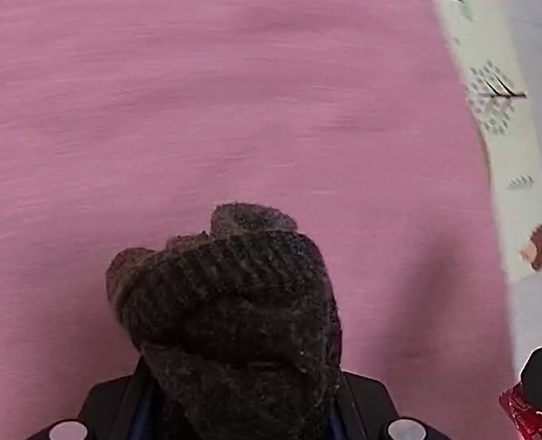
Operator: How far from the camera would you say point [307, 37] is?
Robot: 23.2cm.
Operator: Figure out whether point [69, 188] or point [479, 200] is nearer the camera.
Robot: Point [69, 188] is in front.
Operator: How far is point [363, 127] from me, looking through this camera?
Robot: 24.3cm, roughly.
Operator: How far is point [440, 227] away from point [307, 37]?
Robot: About 12.5cm.
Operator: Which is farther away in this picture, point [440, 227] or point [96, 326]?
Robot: Point [440, 227] lies farther out.
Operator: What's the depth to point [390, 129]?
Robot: The depth is 25.2cm.
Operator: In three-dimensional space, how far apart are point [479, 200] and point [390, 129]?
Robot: approx 7.9cm
